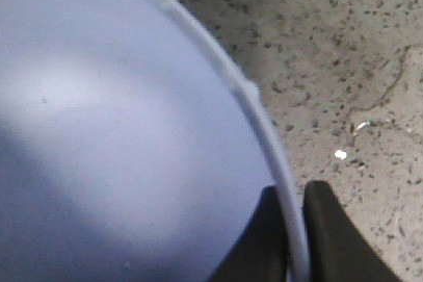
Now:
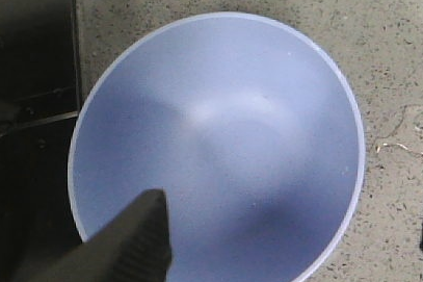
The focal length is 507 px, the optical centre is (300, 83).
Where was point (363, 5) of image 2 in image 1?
out of view
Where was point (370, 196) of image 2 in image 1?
hidden
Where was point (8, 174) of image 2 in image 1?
out of view
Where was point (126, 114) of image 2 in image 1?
out of view
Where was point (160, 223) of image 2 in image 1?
on the gripper
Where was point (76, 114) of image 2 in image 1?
out of view
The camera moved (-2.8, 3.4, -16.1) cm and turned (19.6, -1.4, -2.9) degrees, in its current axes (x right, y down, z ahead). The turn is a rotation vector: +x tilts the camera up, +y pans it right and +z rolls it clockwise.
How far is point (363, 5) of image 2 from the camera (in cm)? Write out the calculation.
Same point in image 1: out of view, so can't triangulate
Estimated depth ~ 35.2 cm
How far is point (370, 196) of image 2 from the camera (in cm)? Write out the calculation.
Same point in image 1: hidden, so can't triangulate
Estimated depth ~ 31.1 cm
